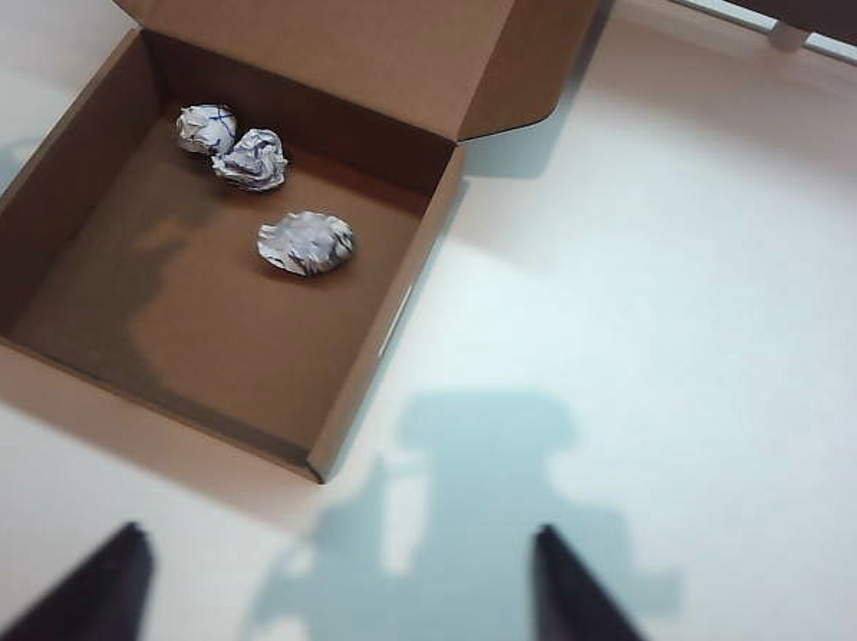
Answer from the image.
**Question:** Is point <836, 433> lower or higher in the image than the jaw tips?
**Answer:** higher

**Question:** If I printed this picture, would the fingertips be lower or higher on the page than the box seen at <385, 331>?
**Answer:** lower

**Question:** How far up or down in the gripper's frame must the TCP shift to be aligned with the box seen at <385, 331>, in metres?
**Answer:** down: 0.099

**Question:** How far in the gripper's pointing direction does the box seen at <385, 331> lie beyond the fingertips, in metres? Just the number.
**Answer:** 0.198

